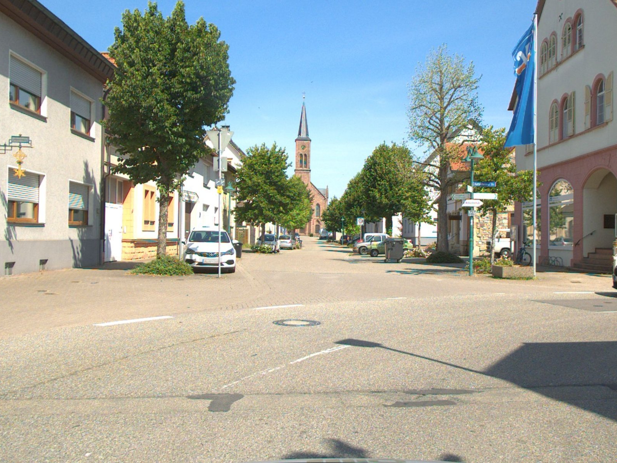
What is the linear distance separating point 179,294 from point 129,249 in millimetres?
14793

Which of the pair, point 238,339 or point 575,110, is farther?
point 575,110

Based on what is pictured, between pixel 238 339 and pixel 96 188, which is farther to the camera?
pixel 96 188

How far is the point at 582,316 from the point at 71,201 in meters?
16.7

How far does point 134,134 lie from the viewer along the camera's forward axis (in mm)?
18743

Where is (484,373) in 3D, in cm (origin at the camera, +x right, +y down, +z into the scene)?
(190, 146, 668)

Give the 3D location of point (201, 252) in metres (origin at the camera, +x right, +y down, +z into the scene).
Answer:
(-3.51, 0.65, 20.47)

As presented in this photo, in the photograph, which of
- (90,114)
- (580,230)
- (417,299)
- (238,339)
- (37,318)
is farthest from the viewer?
(580,230)

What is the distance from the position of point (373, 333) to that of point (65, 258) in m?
14.4

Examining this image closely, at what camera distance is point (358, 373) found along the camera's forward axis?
6.62 metres

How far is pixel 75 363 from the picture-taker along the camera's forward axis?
699cm

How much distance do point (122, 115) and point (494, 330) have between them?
1314 cm

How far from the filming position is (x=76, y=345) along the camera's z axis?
7.79 meters

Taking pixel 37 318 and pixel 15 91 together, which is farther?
pixel 15 91

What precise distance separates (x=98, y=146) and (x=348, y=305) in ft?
48.3

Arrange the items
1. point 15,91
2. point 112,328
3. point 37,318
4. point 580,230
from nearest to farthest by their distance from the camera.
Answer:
point 112,328 < point 37,318 < point 15,91 < point 580,230

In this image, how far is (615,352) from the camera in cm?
794

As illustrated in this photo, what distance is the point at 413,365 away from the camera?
23.0ft

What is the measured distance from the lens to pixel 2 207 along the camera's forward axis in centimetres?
1653

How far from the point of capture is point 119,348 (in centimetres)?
770

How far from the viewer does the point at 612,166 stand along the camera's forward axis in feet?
77.0

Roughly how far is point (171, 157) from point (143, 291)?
6.49 m

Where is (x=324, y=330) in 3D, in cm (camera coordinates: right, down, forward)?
(24, 140, 925)
